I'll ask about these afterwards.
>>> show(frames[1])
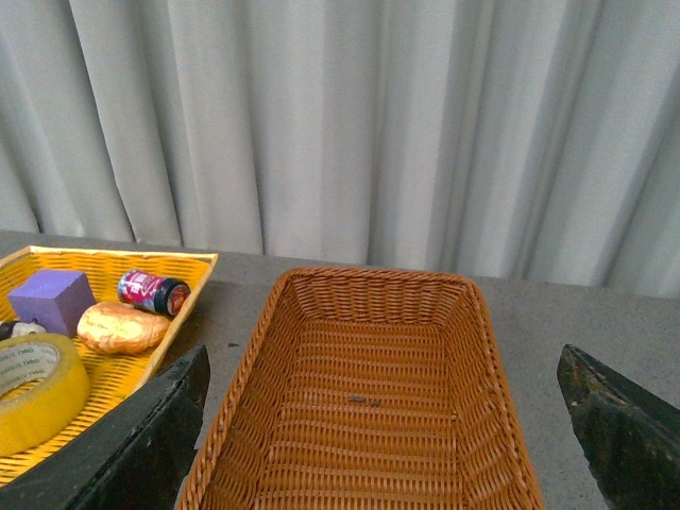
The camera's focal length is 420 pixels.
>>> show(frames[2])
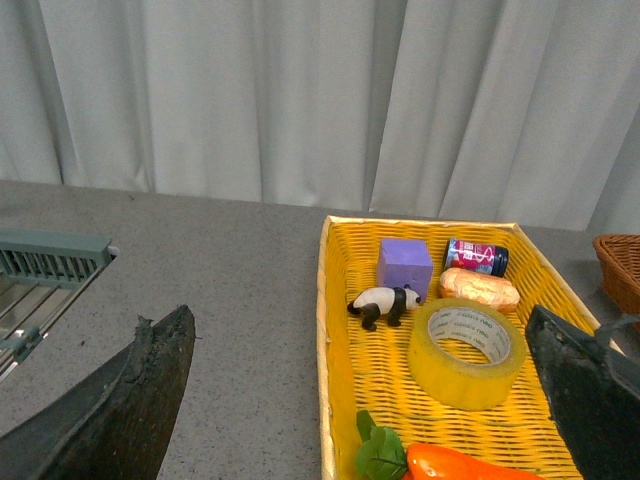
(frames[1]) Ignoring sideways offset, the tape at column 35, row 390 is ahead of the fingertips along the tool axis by 19.4cm.
